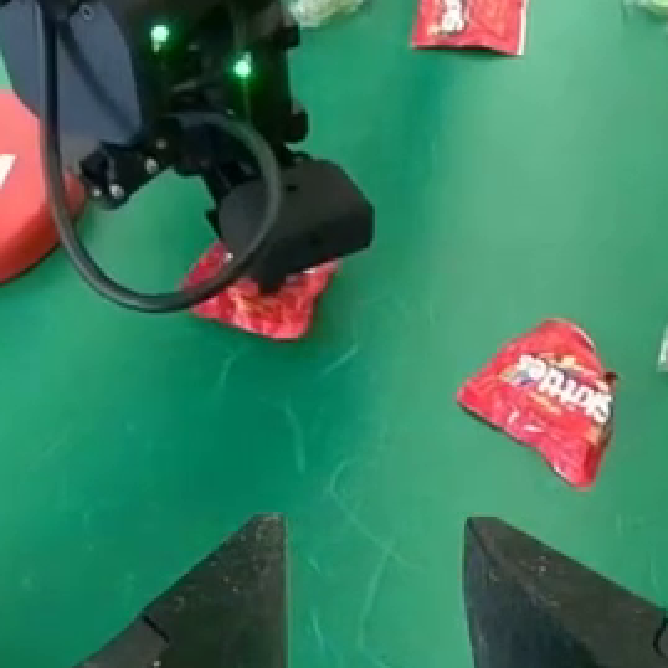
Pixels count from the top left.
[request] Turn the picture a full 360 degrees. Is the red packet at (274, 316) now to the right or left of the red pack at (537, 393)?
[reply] Left.
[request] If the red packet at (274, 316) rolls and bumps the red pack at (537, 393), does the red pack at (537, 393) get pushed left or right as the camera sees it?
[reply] Right.
